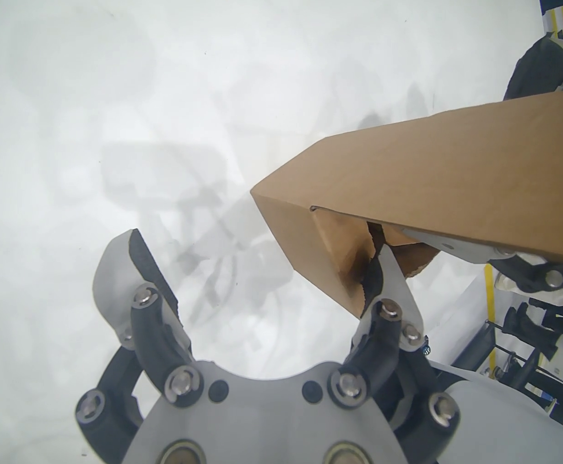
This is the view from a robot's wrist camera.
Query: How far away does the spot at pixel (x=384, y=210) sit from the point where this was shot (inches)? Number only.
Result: 3.1
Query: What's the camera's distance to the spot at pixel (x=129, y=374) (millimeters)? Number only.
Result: 74
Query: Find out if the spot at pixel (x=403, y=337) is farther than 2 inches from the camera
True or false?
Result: true
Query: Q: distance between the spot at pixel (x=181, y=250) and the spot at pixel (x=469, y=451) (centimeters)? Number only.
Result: 49.3
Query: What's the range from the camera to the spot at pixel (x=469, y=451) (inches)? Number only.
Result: 11.4
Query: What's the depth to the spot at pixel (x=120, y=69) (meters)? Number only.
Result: 0.106
